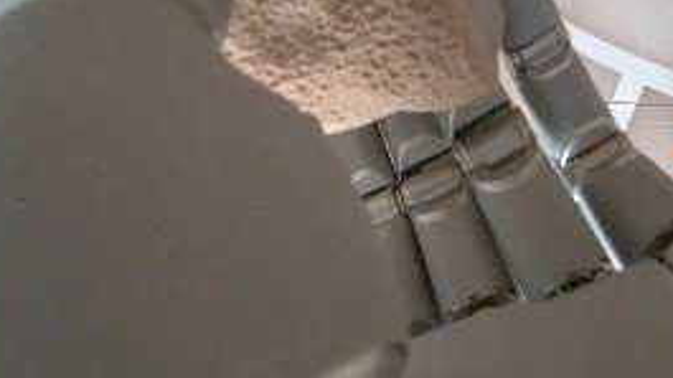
Q: Can you tell if the spot at pixel x=460, y=79 is closer to the camera than the spot at pixel x=519, y=153? Answer yes or no.
A: yes
Q: Can you tell if the spot at pixel x=526, y=206 is closer to the camera than the spot at pixel x=587, y=29? Answer yes or no.
A: yes
Q: Can you tell if the spot at pixel x=392, y=130 is closer to the camera than the spot at pixel x=636, y=204? Answer yes or no.
A: no
